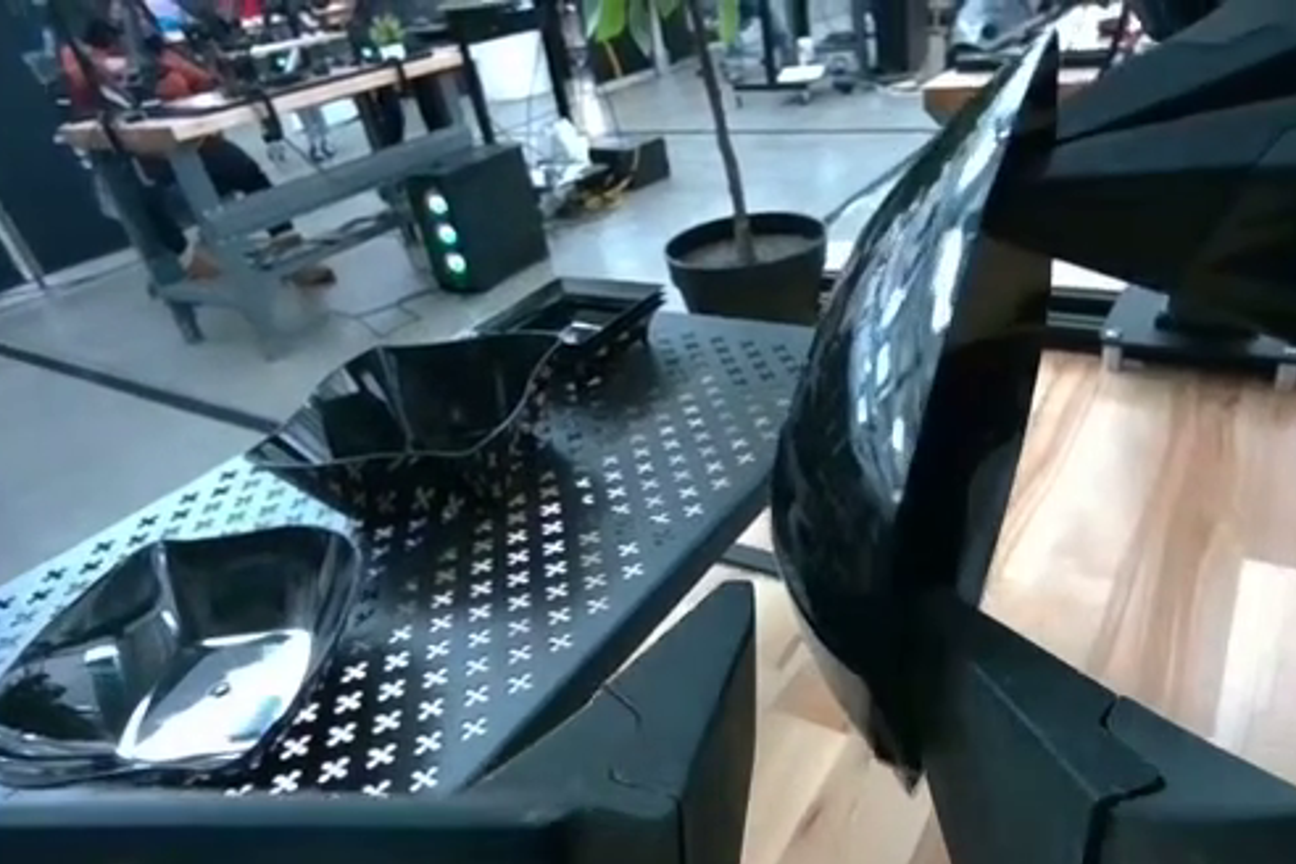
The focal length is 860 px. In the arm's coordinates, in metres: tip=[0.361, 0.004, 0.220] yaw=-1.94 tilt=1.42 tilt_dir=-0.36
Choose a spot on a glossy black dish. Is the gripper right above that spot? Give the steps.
Glossy black dish: pixel (156, 686)
Where the gripper would land: (846, 631)
Error right in the image ≈ -0.168 m
Error up in the image ≈ 0.073 m (measured in the arm's xy plane; from this camera angle, the point appears below the landing spot)
Image right, in the arm's axes = (cos(yaw), sin(yaw)) = (cos(-1.94), sin(-1.94)) = (-0.361, -0.933)
Image up, in the arm's axes = (-sin(yaw), cos(yaw)) = (0.933, -0.361)
Move = error right * image right + error up * image up = -0.168 * (-0.361, -0.933) + 0.073 * (0.933, -0.361) = (0.129, 0.130) m
Target = tip + move = (0.361, 0.004) + (0.129, 0.130) = (0.490, 0.134) m
Distance to move = sqrt(0.129^2 + 0.130^2) = 0.183 m
Lined up (within 0.02 m)? 0.183 >= 0.02, so no
